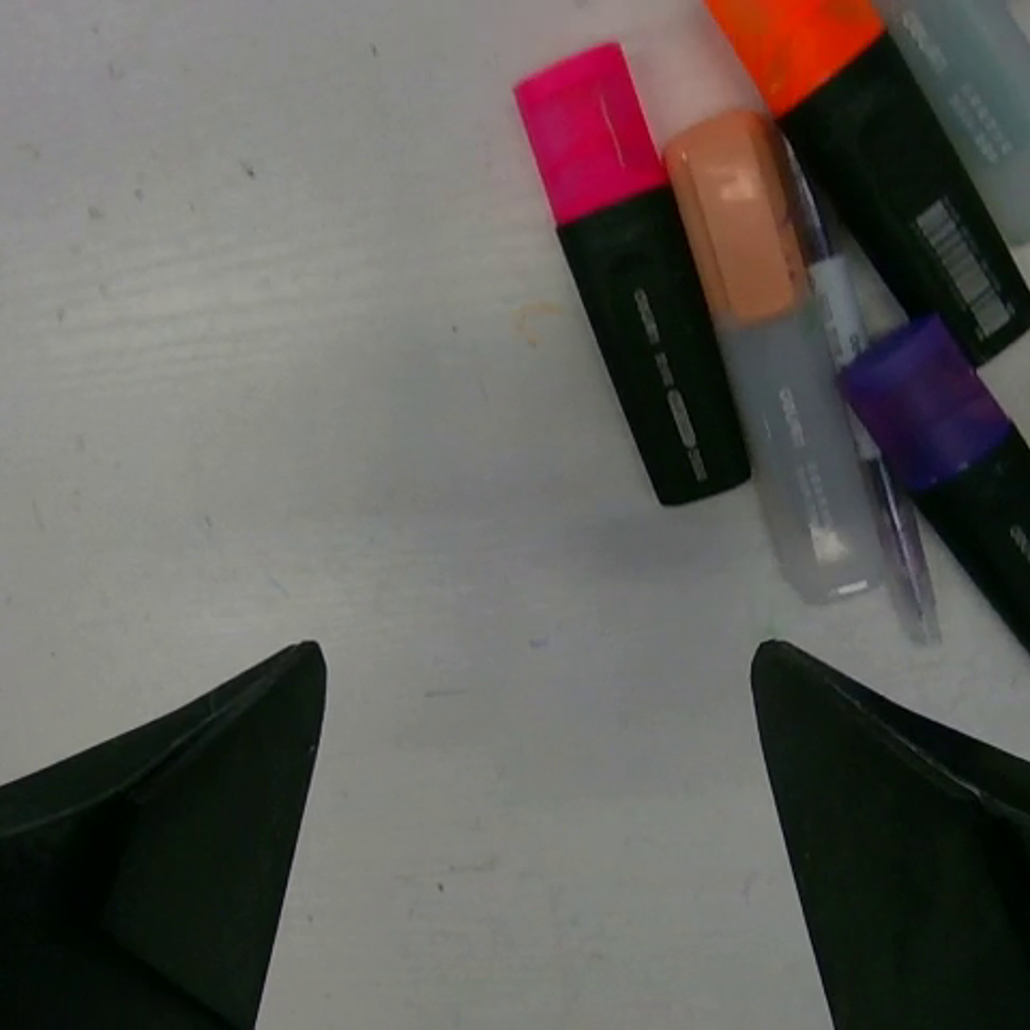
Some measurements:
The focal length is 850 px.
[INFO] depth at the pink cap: 0.19 m
